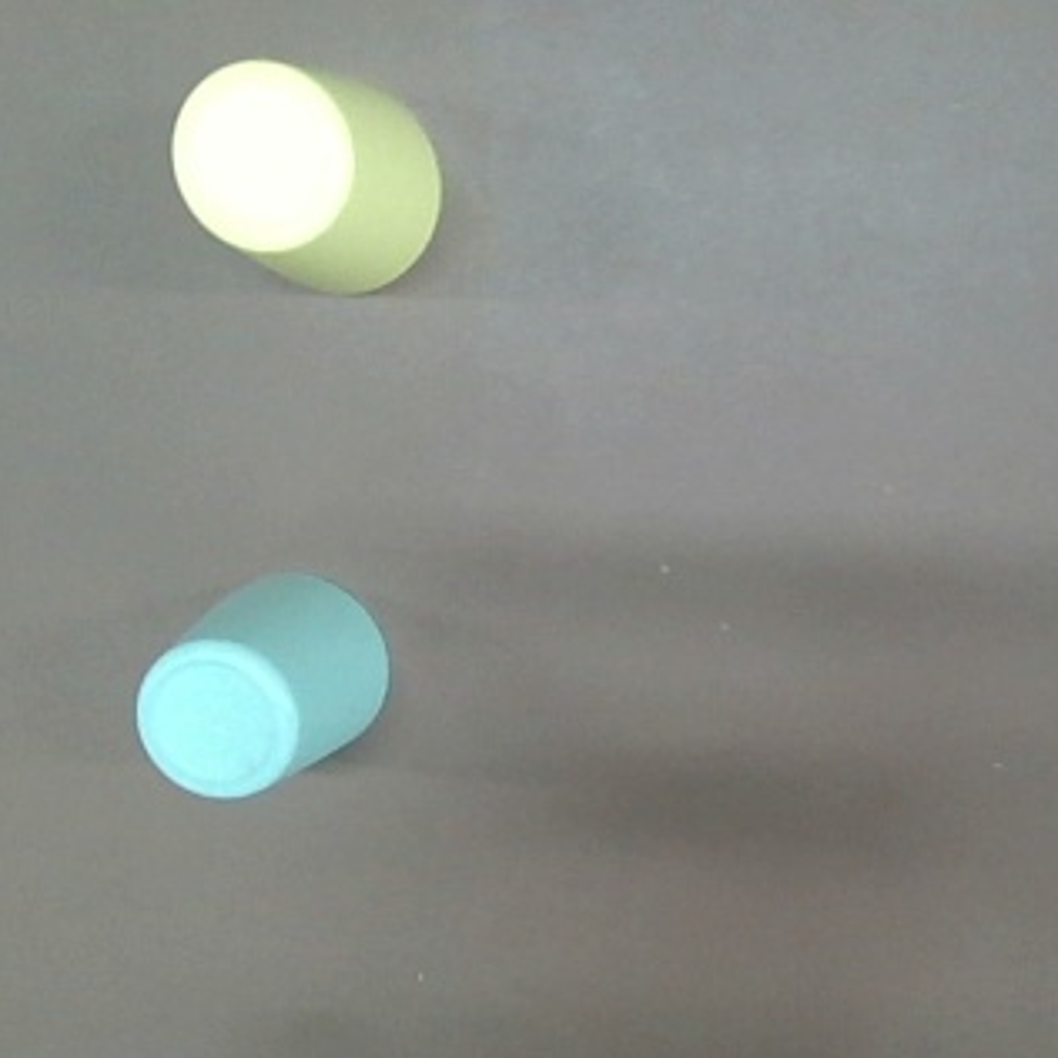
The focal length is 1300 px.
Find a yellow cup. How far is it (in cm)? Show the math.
Pixel: (303, 165)
Edges: (274, 268), (337, 77)
Apparent span = sqrt((337 - 274)**2 + (268 - 77)**2) = 201 px
Physical span ~ 6.2 cm
Distance from the camera = focal length * physical span / apparent span = 1300 * 6.2 / 201 = 40.1 cm
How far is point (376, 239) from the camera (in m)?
0.443
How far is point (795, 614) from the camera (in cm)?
50.8
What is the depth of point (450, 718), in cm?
52.2
